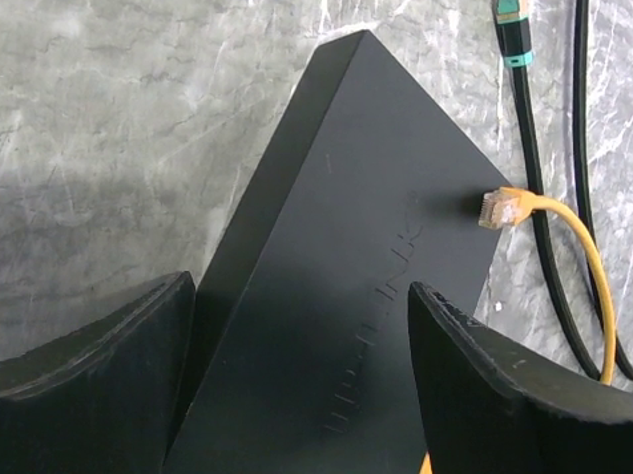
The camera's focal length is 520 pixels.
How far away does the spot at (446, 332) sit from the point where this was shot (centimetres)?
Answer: ~10.6cm.
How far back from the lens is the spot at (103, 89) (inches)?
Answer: ~5.4in.
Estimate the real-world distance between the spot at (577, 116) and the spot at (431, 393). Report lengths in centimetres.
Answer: ~22.6cm.
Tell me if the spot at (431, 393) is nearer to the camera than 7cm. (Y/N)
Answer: N.
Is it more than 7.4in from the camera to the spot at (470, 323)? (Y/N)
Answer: N.
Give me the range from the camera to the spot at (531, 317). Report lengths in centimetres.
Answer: ~27.5cm.
